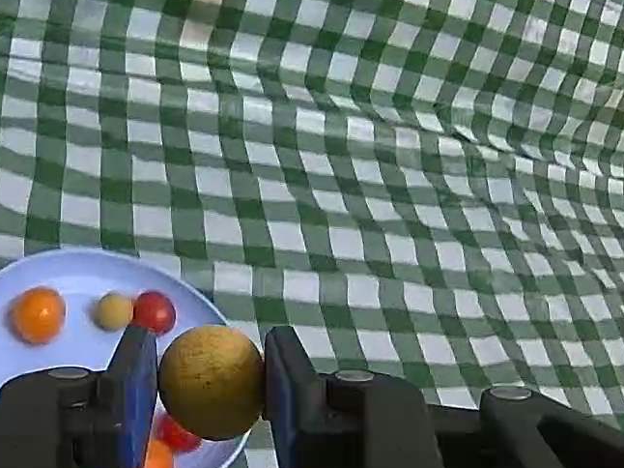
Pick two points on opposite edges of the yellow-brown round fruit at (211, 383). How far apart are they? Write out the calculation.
Physical size ≈ 2.2 cm
Edge pixels: (211, 325), (211, 439)
Size in the image = 439 - 325 = 114 px
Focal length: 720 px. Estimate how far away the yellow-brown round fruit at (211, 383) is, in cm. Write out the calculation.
Distance from the camera = focal length * physical size / size in the image = 720 * 2.2 / 114 = 13.9 cm
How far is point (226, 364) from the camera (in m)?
0.13
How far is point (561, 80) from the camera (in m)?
0.89
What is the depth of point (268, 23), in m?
0.80
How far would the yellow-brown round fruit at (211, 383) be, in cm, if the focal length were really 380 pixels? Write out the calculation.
Distance from the camera = focal length * physical size / size in the image = 380 * 2.2 / 114 = 7.3 cm
